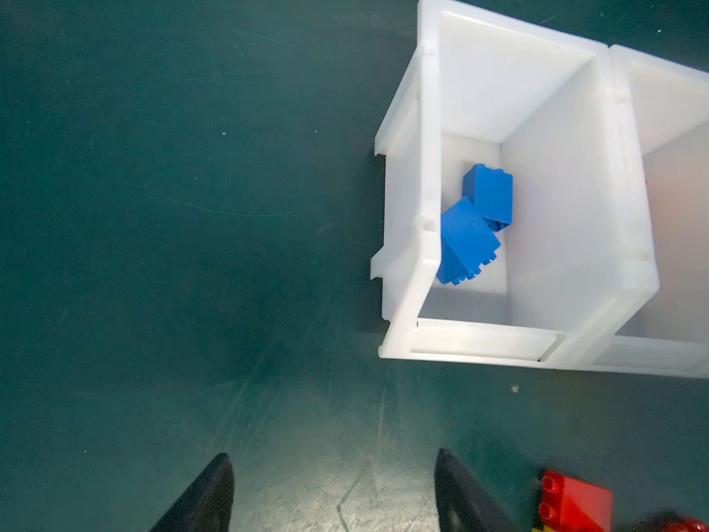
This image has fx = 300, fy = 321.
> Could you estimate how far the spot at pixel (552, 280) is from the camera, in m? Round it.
Approximately 0.20 m
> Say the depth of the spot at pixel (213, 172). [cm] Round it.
Approximately 20 cm
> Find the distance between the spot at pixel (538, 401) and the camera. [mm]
Approximately 222 mm
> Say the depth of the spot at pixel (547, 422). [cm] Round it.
Approximately 22 cm
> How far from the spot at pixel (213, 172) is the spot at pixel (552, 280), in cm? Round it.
Approximately 23 cm
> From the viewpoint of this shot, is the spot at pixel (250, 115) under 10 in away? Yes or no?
Yes
